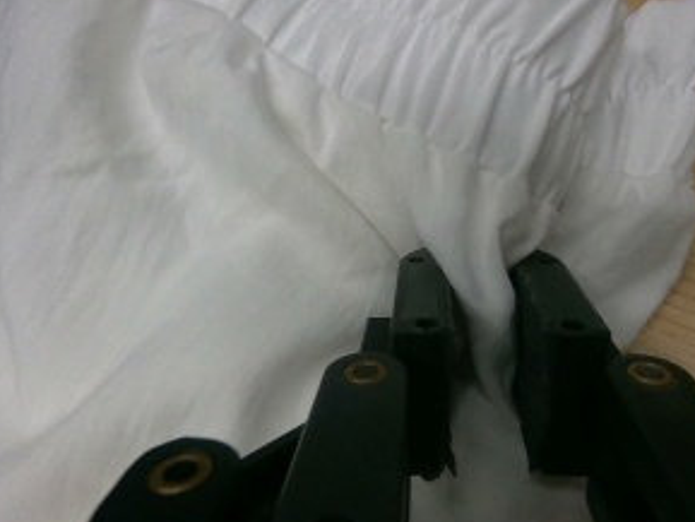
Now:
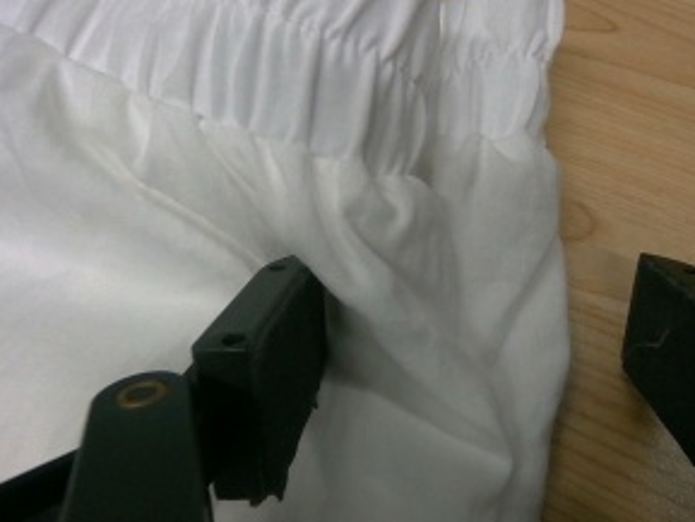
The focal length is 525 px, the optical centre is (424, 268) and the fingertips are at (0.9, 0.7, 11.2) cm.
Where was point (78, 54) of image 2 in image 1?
[280, 46]
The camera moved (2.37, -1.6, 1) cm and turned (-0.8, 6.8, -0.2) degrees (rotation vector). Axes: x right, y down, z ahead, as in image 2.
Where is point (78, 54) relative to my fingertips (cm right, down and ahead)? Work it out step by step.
Same point in image 1: (280, 46)
Lens distortion: small
Without the rotation = (280, 46) rotated by (0.8, -6.8, 0.2) degrees = (210, 27)
Shift in x = 210 - 78 = 132 px
Pixels from centre = 210 - 424 = -214 px
Depth = (focal length · move right - pixels from centre · move ahead) / shift = (525 · 2.37 - (-214) · 1) / 132 = (1244.25 - (-214)) / 132 = 1458.25 / 132 = 11.0 cm
Right of the camera ≈ -7.4 cm
Down from the camera ≈ -4.6 cm
Offset = (right, down, depth) - fingertips = (-7.4, -4.6, 11.0) - (0.9, 0.7, 11.2) = (-8.3, -5.3, -0.2) cm
Would the fingertips close on that exact spot? no
